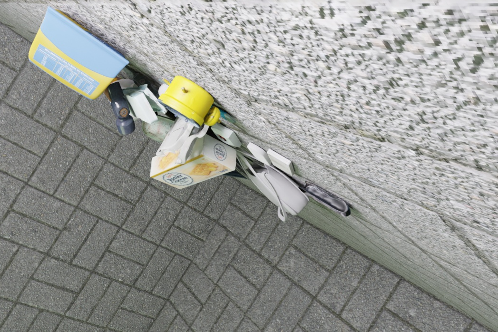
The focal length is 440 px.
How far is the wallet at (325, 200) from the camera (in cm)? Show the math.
Opposite edges: (301, 186), (350, 214)
Real span ≈ 12.4 cm
Span in pixels = √((350 − 301)² + (214 − 186)²) = 56 px
Distance from the camera = focal length × real span / span in pixels = 440 × 12.4 / 56 = 97.4 cm
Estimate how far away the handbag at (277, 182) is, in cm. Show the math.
Opposite edges: (248, 145), (300, 211)
Real span ≈ 22.1 cm
Span in pixels = √((300 − 248)² + (211 − 145)²) = 84 px
Distance from the camera = focal length × real span / span in pixels = 440 × 22.1 / 84 = 115.8 cm
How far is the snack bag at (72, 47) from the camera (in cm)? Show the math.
Opposite edges: (37, 30), (110, 82)
Real span ≈ 16.5 cm
Span in pixels = √((110 − 37)² + (82 − 30)²) = 90 px
Distance from the camera = focal length × real span / span in pixels = 440 × 16.5 / 90 = 80.7 cm
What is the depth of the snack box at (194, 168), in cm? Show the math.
Opposite edges: (151, 177), (234, 148)
Real span ≈ 21.5 cm
Span in pixels = √((234 − 151)² + (177 − 148)²) = 88 px
Distance from the camera = focal length × real span / span in pixels = 440 × 21.5 / 88 = 107.5 cm
